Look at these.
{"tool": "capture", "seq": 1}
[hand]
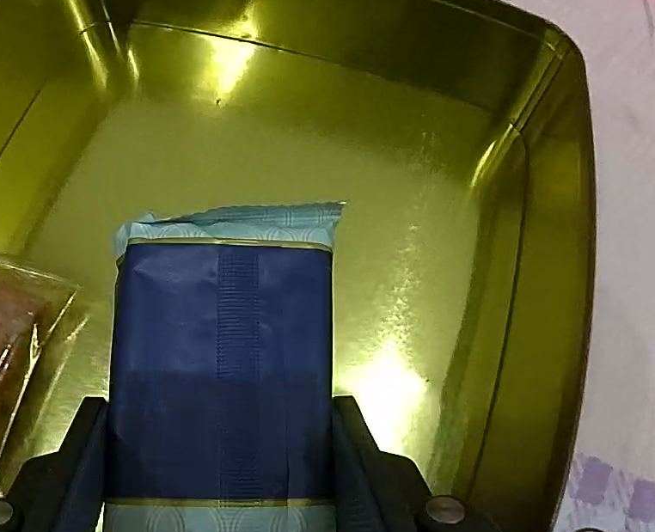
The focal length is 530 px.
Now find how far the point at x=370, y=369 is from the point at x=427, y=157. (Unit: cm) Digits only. 8.1
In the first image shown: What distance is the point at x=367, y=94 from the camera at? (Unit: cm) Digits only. 19.9
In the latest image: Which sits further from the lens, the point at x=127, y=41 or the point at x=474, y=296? point at x=127, y=41
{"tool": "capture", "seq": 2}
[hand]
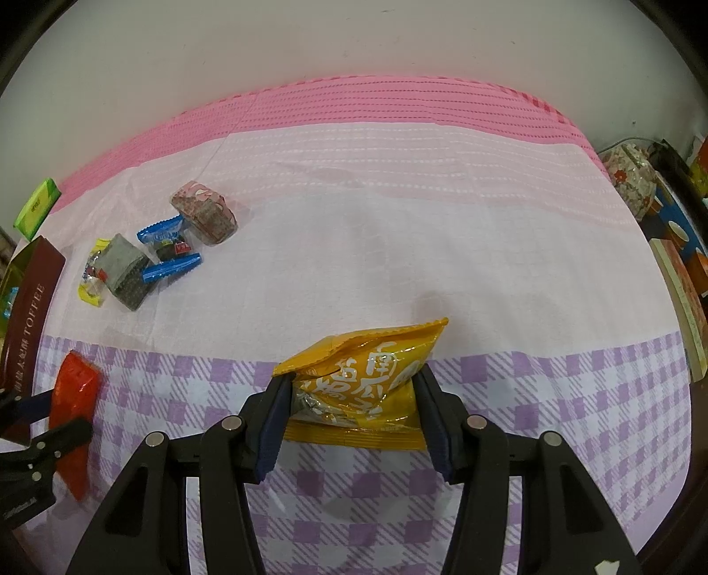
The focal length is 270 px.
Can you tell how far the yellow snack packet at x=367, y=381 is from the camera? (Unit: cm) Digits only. 9.6
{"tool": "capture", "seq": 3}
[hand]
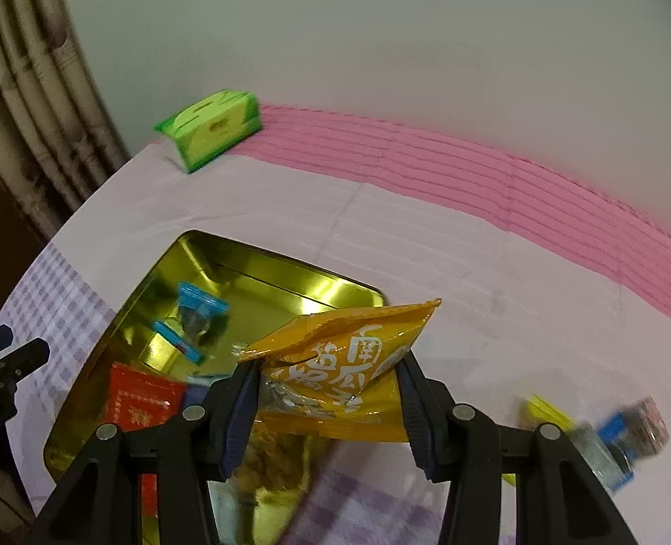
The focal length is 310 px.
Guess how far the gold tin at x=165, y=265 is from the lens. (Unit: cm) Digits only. 21.9
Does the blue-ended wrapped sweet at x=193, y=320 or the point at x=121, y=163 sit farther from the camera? point at x=121, y=163
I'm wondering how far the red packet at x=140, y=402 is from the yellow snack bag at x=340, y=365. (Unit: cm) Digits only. 16.0
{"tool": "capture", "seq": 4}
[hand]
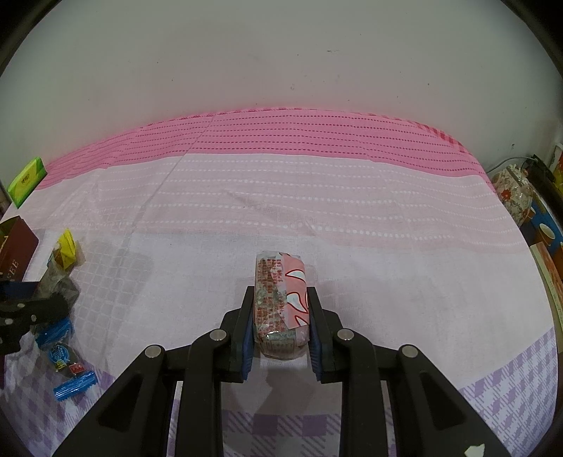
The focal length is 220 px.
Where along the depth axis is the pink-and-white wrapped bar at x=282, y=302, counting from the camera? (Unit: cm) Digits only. 9.6
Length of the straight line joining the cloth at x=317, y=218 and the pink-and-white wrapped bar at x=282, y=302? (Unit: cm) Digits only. 9.0
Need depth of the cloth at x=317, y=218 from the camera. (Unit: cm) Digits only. 16.8
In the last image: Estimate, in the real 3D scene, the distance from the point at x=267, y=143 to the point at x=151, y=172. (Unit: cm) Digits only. 14.7
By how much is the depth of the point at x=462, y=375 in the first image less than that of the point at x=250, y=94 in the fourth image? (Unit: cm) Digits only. 14.6
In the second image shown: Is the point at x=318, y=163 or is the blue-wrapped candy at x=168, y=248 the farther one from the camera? point at x=318, y=163
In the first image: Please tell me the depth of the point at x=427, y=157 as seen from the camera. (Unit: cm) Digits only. 19.1
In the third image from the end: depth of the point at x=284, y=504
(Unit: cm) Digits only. 9.6
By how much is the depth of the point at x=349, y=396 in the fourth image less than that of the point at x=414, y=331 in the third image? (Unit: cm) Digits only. 5.4
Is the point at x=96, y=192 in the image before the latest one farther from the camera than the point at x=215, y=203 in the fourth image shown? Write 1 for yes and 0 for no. 1
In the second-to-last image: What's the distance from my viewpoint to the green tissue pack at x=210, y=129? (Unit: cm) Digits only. 35.7
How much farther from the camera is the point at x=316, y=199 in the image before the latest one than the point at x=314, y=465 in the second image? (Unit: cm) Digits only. 20.7
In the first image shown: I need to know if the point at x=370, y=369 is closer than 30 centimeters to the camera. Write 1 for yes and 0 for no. 1
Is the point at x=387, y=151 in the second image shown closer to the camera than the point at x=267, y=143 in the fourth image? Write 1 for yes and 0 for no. 1
